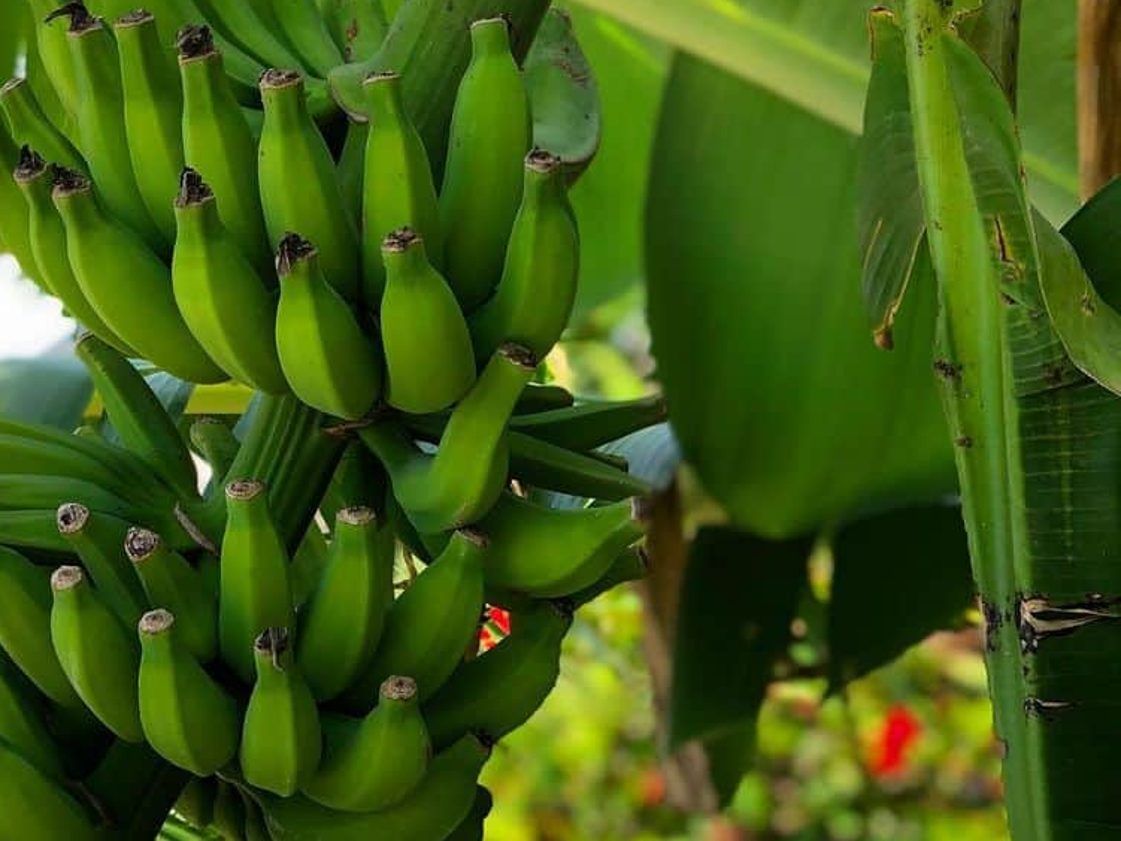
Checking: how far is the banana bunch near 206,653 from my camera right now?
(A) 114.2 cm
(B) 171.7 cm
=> A
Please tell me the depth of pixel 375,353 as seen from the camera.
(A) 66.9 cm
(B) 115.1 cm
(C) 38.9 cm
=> B
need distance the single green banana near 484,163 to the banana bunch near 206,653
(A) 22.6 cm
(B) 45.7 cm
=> A
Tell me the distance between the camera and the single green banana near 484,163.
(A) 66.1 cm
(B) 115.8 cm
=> B
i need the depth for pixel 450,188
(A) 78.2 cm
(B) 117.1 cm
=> B
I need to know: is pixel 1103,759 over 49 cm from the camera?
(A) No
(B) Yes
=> B
